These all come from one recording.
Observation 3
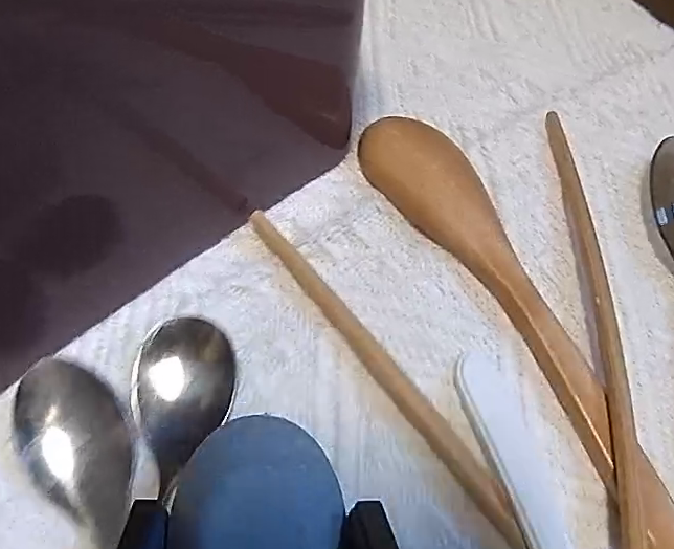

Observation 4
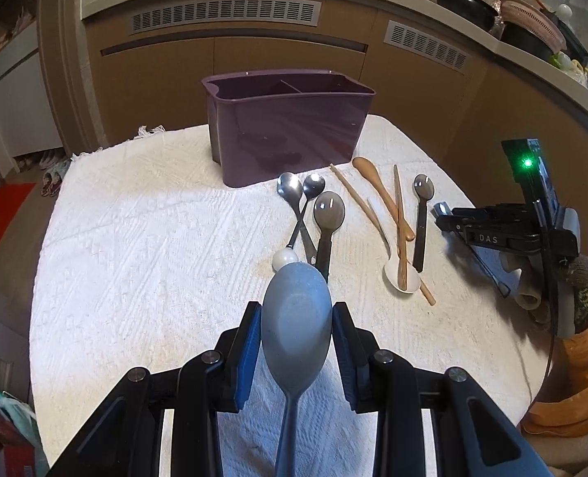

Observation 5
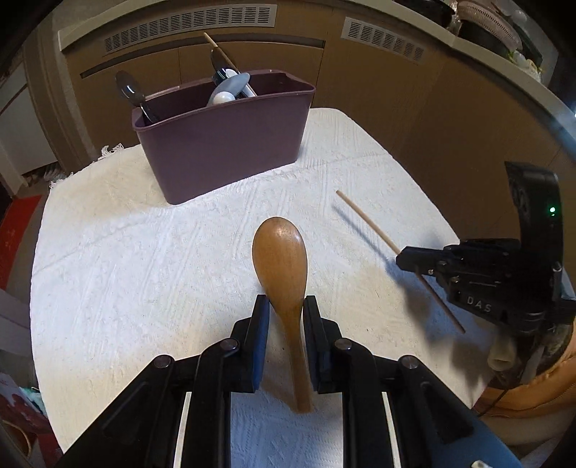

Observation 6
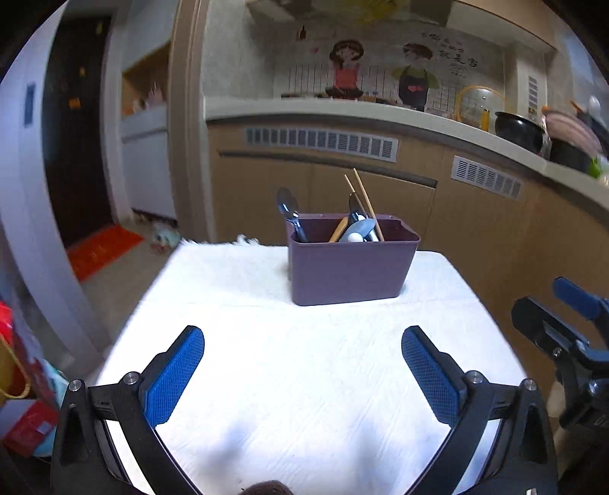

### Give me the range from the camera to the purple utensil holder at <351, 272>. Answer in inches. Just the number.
12.4

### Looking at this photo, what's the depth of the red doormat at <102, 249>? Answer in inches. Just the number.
53.5

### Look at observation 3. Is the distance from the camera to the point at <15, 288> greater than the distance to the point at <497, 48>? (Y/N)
N

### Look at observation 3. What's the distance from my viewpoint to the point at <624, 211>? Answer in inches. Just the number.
7.4

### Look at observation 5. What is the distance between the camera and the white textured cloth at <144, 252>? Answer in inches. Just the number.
7.5

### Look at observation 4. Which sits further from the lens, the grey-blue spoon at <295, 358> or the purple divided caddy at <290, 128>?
purple divided caddy

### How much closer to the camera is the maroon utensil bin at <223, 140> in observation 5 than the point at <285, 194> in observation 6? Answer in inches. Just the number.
5.1

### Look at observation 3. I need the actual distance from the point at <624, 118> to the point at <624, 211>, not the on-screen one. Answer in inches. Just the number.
1.8

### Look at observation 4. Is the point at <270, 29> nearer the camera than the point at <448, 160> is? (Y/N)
Y

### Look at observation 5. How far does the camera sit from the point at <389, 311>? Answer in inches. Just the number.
7.6

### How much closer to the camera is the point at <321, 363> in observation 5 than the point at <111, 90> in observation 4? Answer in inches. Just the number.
21.8

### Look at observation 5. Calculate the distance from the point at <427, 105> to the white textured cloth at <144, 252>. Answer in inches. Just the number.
36.3

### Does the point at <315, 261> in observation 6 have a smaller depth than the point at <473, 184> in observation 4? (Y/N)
Y

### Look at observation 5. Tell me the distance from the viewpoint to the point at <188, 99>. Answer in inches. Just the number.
7.5

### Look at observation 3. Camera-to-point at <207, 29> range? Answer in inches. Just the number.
4.6

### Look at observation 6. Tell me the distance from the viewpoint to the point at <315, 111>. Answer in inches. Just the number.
26.4

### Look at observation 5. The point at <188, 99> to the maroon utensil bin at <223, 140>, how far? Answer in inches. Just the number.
3.1

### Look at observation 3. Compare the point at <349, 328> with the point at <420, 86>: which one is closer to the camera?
point at <349, 328>

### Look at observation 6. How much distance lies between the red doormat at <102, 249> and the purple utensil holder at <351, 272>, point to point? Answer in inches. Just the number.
77.4

